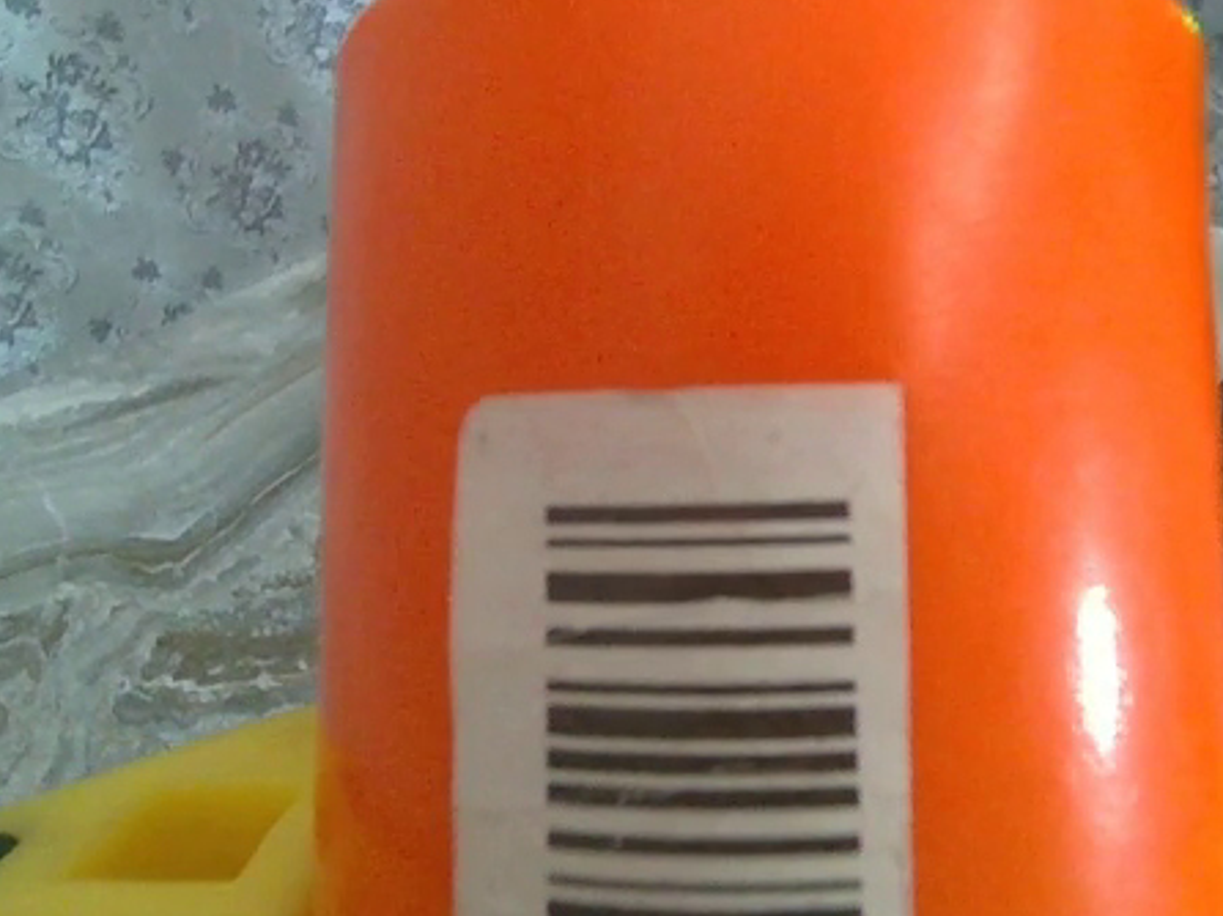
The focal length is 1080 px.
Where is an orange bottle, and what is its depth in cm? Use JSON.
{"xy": [771, 220], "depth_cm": 5.2}
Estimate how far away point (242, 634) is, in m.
0.36
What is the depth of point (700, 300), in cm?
5.2
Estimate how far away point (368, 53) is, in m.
0.06
